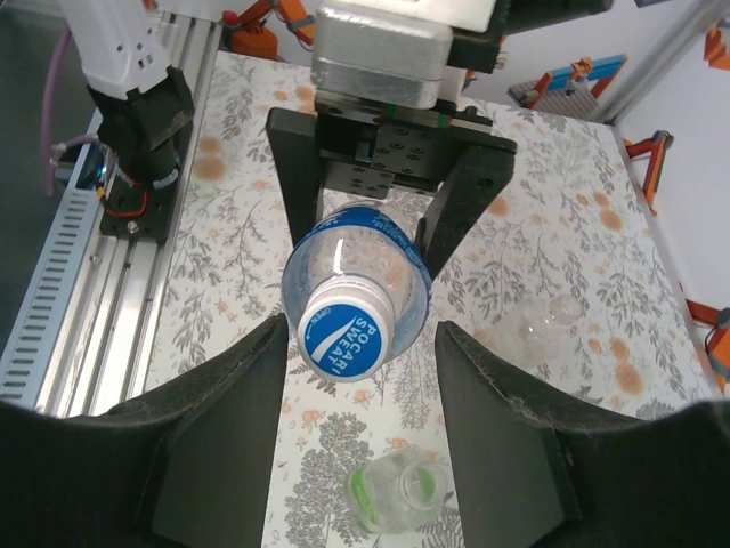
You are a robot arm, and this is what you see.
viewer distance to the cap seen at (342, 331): 13.8 centimetres
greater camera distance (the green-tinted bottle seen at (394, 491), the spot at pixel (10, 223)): The spot at pixel (10, 223)
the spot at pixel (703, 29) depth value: 70.9 centimetres
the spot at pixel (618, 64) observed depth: 79.7 centimetres
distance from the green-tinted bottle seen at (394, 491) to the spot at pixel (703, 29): 84.5 centimetres
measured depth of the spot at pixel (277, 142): 19.3 centimetres
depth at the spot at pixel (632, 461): 4.5 centimetres
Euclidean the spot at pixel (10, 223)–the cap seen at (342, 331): 51.9 centimetres
